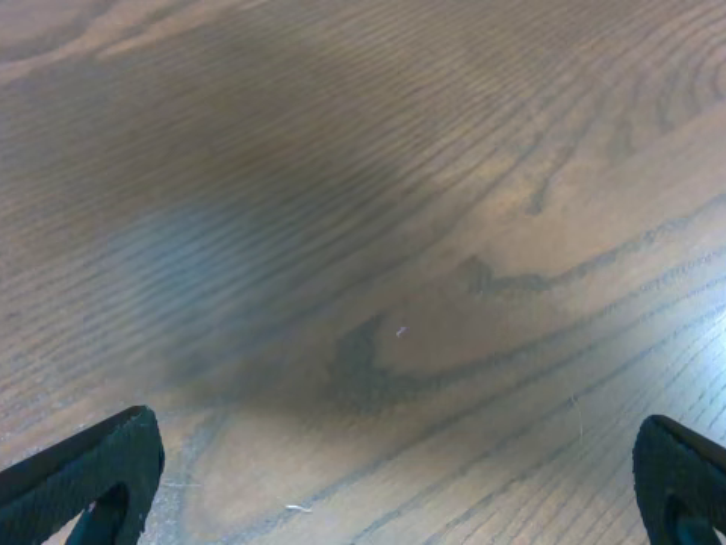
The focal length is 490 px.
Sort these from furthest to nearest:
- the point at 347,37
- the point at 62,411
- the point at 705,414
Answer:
the point at 347,37, the point at 705,414, the point at 62,411

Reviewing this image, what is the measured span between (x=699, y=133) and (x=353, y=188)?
0.734ft

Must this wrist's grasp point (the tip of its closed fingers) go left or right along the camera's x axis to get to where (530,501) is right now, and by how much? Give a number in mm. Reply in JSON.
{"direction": "right", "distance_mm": 67}

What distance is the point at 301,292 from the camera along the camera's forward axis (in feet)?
0.740

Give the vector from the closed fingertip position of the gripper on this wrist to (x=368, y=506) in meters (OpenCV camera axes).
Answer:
(-0.003, 0.061, 0.105)

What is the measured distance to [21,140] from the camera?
0.766ft

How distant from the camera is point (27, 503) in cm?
6.8

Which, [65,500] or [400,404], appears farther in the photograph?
[400,404]

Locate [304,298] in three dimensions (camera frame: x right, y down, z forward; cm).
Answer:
(-2.6, 1.2, 22.5)

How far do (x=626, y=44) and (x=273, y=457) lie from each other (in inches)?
12.74

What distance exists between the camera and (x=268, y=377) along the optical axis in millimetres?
212

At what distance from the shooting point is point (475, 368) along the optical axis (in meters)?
0.224

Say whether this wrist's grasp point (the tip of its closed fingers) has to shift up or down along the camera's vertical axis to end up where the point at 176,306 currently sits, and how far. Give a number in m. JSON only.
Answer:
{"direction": "up", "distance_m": 0.020}

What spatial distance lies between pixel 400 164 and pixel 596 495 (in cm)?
18.3

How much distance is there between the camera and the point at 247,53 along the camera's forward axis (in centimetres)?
26.6

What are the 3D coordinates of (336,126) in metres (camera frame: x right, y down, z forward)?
(-0.013, -0.076, 0.258)

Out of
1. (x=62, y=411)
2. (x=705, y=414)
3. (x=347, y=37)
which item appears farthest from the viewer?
(x=347, y=37)

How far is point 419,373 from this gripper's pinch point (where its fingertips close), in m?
0.128

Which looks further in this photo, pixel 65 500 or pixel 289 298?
pixel 289 298

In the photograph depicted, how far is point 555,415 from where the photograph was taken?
22.2 cm

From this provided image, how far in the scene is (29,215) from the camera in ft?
0.729

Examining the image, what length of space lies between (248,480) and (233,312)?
0.069 m

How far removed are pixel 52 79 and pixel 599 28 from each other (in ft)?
1.046

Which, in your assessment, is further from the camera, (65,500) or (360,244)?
(360,244)

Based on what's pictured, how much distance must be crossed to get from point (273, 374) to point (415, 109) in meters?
0.159

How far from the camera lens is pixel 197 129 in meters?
0.246

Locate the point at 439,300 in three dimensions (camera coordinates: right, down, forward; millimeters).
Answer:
(37, 13, 233)
